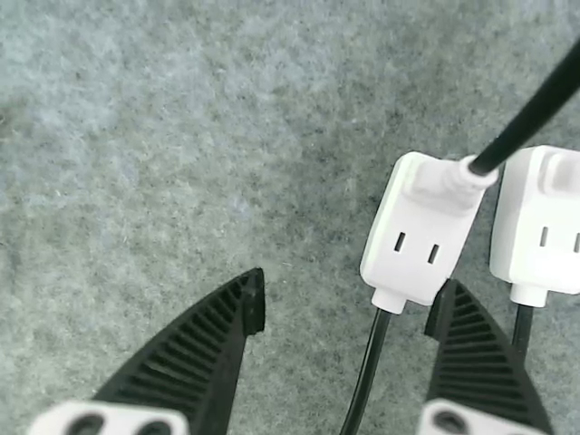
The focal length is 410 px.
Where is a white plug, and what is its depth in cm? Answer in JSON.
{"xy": [444, 181], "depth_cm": 11.8}
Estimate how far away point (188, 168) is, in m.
0.160
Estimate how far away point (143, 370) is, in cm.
8.6
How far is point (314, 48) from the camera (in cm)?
15.8
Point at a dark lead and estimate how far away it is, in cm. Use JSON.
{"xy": [535, 101], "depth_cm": 7.3}
